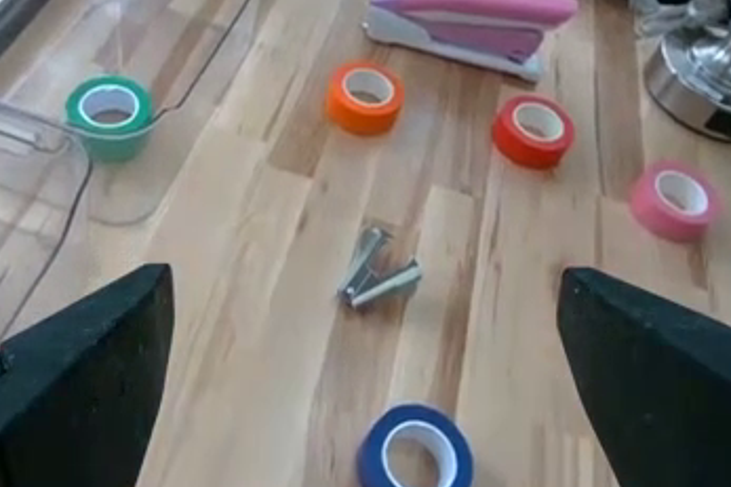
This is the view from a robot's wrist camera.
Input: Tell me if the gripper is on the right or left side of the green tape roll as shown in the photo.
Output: right
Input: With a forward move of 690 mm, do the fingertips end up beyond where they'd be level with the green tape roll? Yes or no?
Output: yes
